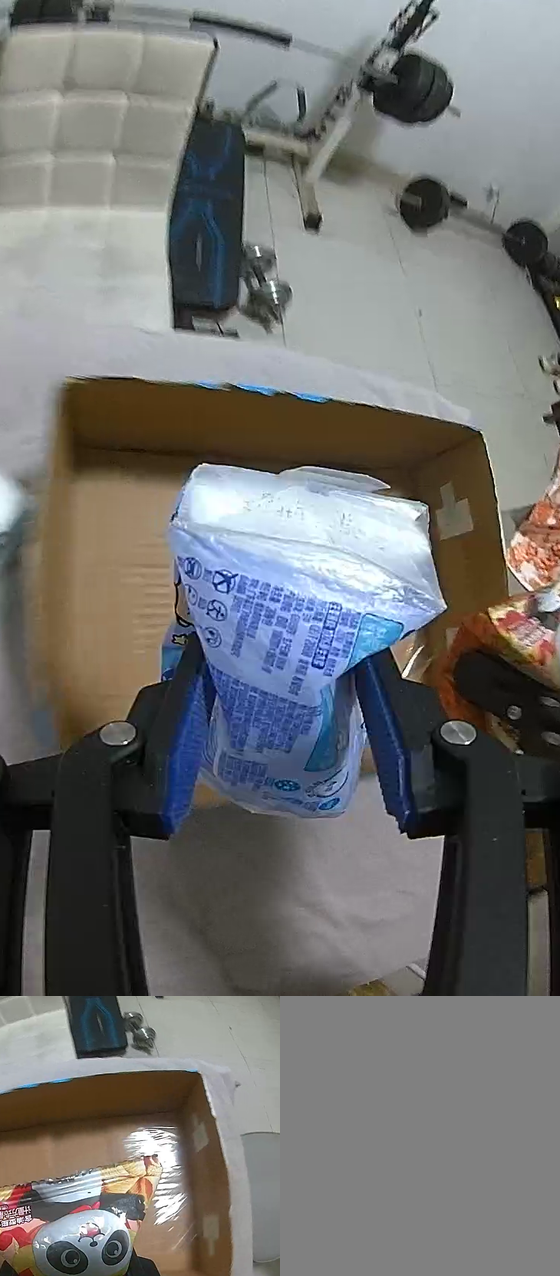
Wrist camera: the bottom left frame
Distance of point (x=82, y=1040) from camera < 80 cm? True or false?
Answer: false
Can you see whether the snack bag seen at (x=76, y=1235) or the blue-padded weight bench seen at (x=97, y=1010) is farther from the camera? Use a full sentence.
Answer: For the snack bag seen at (x=76, y=1235) versus the blue-padded weight bench seen at (x=97, y=1010), the deeper object is the blue-padded weight bench.
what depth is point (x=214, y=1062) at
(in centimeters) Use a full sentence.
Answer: From the lens, point (x=214, y=1062) is about 137.3 cm away.
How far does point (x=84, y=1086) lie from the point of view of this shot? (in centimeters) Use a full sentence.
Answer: The distance between the lens and point (x=84, y=1086) is 28.2 cm.
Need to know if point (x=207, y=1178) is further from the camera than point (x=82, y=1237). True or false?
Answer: true
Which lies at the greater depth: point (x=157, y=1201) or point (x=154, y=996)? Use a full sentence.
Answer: Out of point (x=157, y=1201) and point (x=154, y=996), the one further from the camera is point (x=154, y=996).
